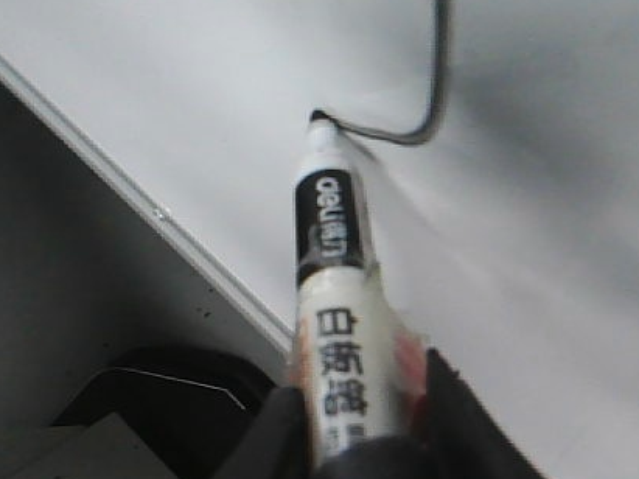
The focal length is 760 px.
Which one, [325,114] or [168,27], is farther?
[168,27]

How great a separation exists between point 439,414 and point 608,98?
0.190 ft

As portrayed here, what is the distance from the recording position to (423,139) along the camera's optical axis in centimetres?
15.8

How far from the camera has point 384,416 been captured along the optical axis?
99mm

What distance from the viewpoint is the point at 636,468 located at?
0.572 ft

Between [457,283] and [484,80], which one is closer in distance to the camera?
[484,80]

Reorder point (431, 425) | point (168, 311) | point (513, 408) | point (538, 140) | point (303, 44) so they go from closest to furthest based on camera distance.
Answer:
point (431, 425), point (538, 140), point (303, 44), point (513, 408), point (168, 311)

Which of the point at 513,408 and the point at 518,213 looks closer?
the point at 518,213

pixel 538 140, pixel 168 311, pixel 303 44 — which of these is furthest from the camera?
pixel 168 311

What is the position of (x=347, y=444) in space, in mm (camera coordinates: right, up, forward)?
(3, -25, 92)

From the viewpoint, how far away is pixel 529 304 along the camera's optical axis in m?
0.163

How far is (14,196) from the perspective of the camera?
1085mm

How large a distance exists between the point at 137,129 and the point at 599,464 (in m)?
0.182

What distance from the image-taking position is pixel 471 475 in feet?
0.278

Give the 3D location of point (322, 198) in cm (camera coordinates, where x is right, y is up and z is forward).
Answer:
(0.1, 0.8, 15.1)

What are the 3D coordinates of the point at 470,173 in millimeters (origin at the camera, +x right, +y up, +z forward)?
(30, 13, 153)

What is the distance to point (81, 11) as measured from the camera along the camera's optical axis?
0.244 metres

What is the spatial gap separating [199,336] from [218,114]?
0.822 metres

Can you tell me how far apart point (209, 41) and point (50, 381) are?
3.042ft

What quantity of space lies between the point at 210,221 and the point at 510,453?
7.72 inches

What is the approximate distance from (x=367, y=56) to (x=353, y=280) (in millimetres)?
51

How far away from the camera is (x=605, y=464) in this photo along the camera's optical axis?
0.181 metres

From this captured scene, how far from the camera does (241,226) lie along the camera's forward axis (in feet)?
0.832
